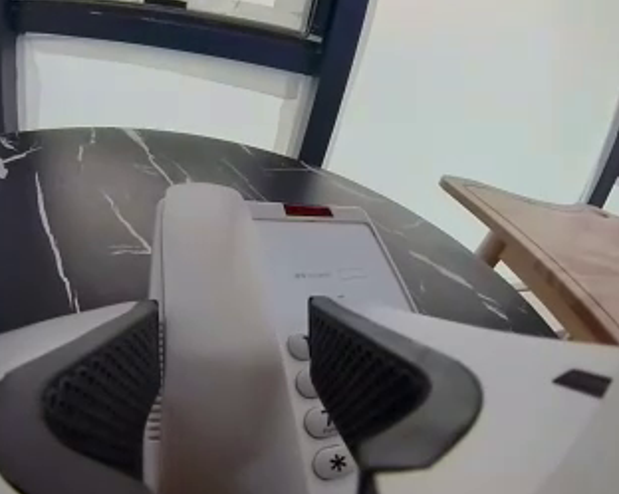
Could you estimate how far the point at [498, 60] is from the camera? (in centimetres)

83.9 centimetres.

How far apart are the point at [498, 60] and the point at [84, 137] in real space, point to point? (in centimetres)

120.0 centimetres.

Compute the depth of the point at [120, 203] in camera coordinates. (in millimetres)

260 millimetres.

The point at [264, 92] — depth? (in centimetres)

73.0 centimetres.

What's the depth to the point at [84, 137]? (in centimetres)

33.6 centimetres.

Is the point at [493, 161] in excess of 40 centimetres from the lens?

Yep.

